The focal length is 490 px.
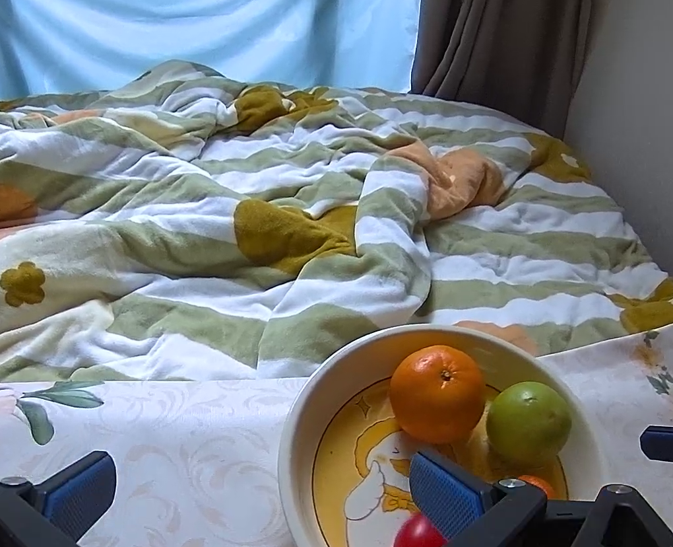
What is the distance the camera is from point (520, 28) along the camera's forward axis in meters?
1.161

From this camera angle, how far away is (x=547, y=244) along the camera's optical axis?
2.537ft

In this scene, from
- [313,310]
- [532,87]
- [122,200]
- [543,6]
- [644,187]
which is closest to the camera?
[313,310]

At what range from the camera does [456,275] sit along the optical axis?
702 millimetres

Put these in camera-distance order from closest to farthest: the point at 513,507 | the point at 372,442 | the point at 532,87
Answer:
the point at 513,507 < the point at 372,442 < the point at 532,87

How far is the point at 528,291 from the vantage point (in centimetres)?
65.6

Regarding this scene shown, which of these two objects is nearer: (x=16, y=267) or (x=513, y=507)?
(x=513, y=507)

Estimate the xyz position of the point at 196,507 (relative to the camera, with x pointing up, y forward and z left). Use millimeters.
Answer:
(-124, 233, 73)

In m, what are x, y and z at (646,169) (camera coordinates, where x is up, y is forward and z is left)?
(0.261, 0.954, -0.719)

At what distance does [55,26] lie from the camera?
1079 millimetres

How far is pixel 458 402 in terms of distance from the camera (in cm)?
25.4

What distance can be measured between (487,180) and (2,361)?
811 mm

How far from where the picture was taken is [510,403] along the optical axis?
258 mm

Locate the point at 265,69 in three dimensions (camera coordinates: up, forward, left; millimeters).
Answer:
(583, 1306, 181)

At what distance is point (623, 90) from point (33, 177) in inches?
49.18

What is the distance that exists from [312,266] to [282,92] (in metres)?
0.680

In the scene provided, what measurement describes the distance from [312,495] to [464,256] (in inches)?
22.23

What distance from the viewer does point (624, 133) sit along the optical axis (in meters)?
1.014

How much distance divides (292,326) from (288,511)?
1.007 feet

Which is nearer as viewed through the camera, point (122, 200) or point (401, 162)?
point (122, 200)

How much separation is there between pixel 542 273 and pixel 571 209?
0.221 metres

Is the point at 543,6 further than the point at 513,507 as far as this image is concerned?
Yes

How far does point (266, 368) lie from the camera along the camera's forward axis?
486 mm
